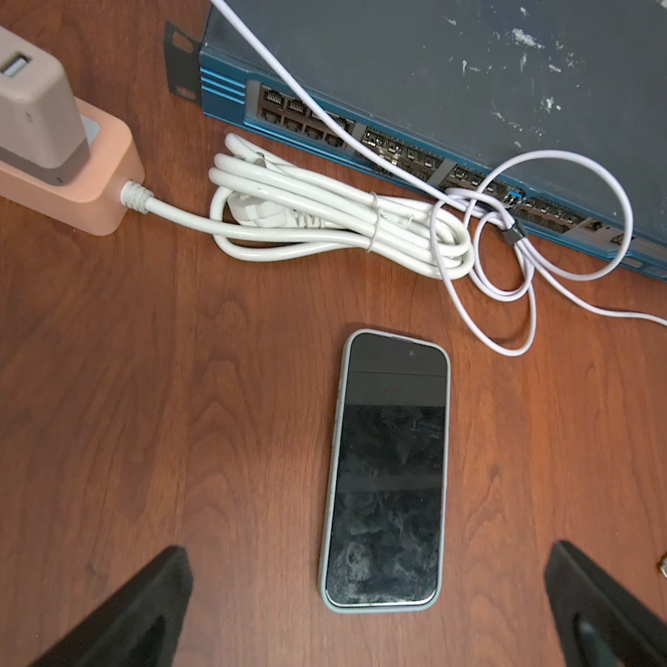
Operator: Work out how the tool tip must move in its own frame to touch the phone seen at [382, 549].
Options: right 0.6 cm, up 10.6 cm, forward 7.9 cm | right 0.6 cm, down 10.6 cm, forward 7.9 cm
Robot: right 0.6 cm, down 10.6 cm, forward 7.9 cm
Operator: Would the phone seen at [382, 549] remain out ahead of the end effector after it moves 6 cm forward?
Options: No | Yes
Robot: Yes
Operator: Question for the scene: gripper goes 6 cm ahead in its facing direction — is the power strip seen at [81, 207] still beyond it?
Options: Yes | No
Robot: Yes
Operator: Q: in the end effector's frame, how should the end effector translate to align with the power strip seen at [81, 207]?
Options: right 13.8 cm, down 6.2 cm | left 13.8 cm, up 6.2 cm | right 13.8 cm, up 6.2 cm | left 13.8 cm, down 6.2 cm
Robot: left 13.8 cm, up 6.2 cm
